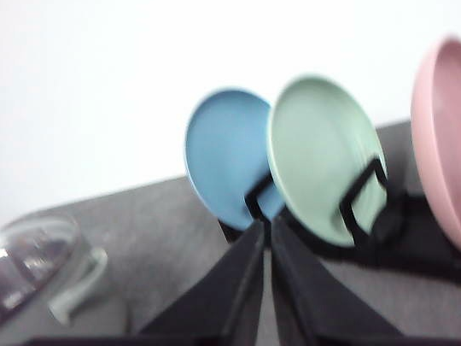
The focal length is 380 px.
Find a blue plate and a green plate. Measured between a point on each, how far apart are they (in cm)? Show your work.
Blue plate: pixel (225, 144), depth ~ 55.5 cm
Green plate: pixel (323, 141), depth ~ 48.6 cm
Difference across the image ~ 13.2 cm
Depth difference = 55.5 - 48.6 = 6.9 cm
Straight-line distance = sqrt(difference across the image**2 + depth difference**2) = sqrt(13.2**2 + 6.9**2) = 14.9 cm
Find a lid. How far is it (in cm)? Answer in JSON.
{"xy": [30, 249], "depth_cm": 47.0}
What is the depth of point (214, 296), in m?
0.078
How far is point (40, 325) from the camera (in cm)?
33.3
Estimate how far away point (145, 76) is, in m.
0.812
